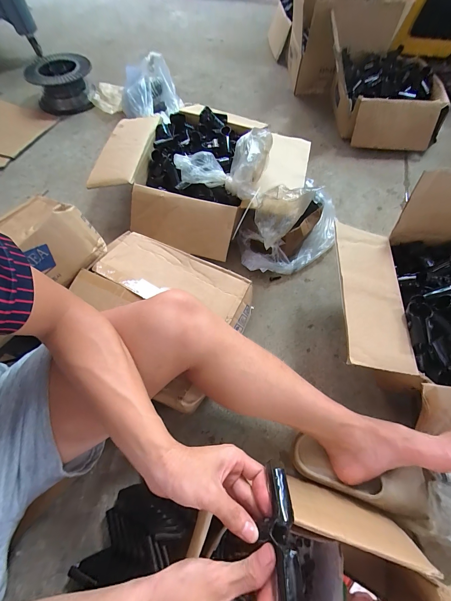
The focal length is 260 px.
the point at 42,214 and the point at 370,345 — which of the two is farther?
the point at 42,214

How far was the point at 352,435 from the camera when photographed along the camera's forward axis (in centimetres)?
42.7

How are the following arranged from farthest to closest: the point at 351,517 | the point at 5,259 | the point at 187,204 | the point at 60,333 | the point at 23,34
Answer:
the point at 23,34
the point at 187,204
the point at 351,517
the point at 60,333
the point at 5,259

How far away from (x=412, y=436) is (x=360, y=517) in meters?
0.15

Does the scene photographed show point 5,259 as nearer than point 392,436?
Yes

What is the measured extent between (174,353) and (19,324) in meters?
0.18

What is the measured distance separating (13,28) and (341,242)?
75.18 inches

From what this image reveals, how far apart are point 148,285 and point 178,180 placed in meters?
0.32

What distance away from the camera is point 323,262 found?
0.69 meters

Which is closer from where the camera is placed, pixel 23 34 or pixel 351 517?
pixel 351 517

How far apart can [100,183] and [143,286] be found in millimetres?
358

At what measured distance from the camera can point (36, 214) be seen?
51.2 cm

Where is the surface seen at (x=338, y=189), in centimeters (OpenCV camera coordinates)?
(35.4, -34.6, 80.9)

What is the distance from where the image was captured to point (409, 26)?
0.86m

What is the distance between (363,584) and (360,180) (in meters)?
0.95

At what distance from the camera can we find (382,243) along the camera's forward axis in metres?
0.56

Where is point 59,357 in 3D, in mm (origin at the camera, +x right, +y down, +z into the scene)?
(-207, 72, 324)

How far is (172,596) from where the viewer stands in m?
0.23

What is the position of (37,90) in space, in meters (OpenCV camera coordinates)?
(-0.766, -0.857, 1.055)

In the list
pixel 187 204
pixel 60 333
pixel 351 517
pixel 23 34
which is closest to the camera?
pixel 60 333

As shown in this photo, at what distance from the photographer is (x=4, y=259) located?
0.850 feet

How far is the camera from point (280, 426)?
531mm

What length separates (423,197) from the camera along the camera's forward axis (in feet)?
1.68
